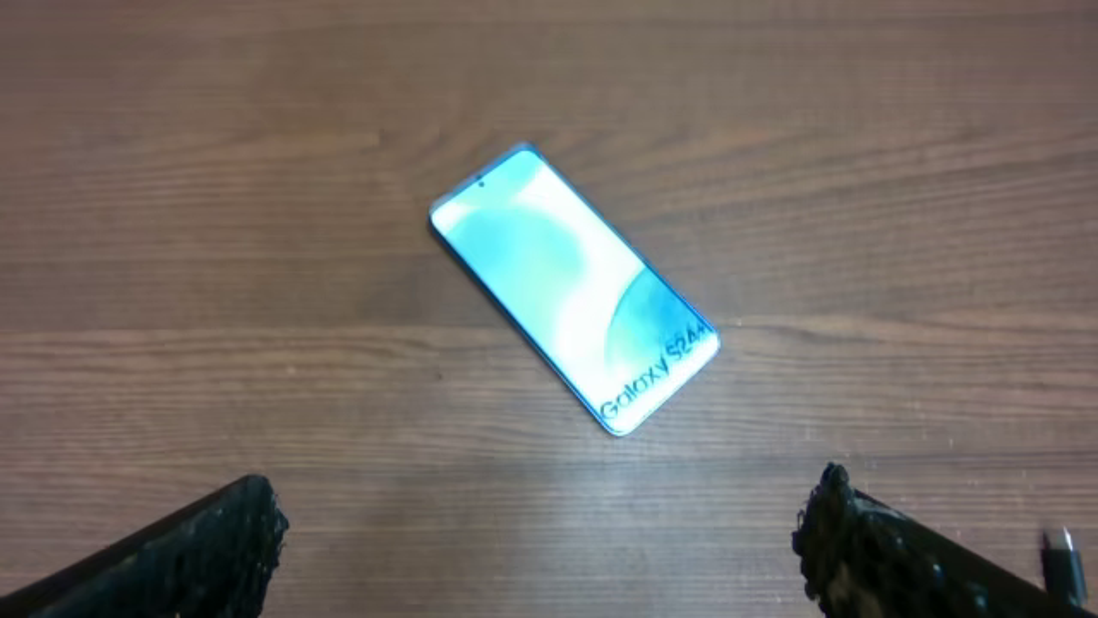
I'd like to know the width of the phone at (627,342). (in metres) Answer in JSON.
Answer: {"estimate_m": 0.074}
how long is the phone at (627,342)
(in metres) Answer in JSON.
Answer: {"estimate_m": 0.158}
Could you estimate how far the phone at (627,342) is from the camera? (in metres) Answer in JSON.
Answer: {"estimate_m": 0.279}
